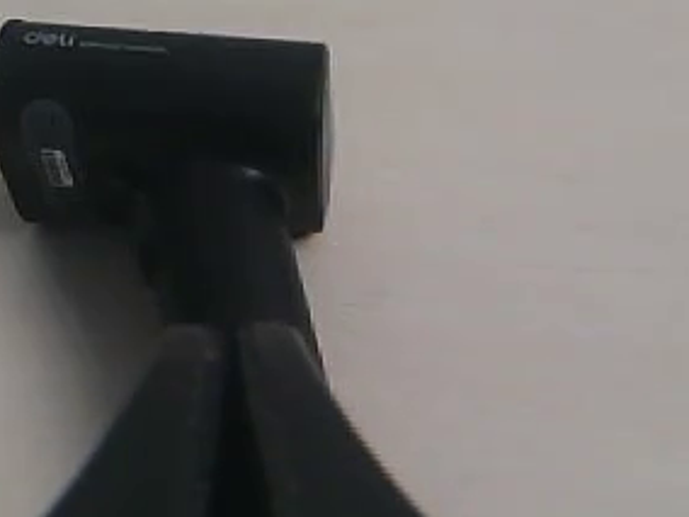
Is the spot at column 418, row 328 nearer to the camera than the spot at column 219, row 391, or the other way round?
The spot at column 219, row 391
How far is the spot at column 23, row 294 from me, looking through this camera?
Around 13.9 inches
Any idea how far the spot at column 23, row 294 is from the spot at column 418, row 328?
Around 4.6 inches
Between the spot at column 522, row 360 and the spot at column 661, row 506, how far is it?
Around 1.9 inches
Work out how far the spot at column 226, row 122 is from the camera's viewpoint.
Around 12.4 inches
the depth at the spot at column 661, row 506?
Around 12.2 inches
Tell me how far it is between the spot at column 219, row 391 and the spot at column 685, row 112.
Around 12.6 inches
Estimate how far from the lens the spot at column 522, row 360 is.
Around 13.2 inches
